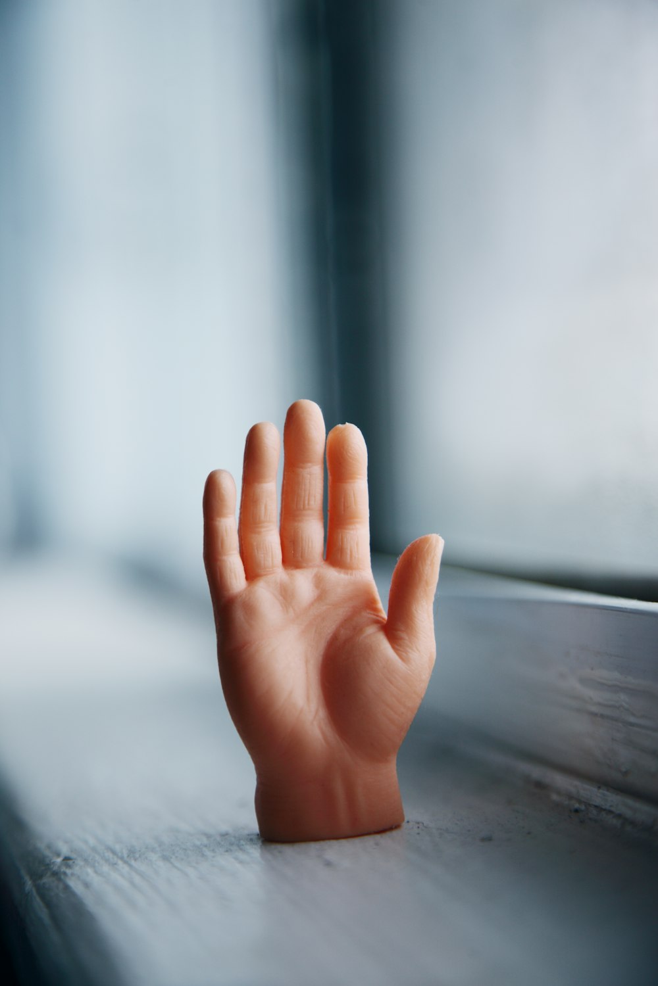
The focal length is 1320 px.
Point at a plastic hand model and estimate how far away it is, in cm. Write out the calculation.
Position in the image: (316, 631)
Opposite edges: (289, 409), (339, 835)
Size in the image = sqrt((339 - 289)^2 + (835 - 409)^2) = 429 px
Real size: about 5.8 cm
Distance = focal length * real size / size in the image = 1320 * 5.8 / 429 = 17.8 cm
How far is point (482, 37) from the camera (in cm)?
24.8
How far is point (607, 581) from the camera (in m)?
0.218
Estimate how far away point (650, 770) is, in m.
0.182
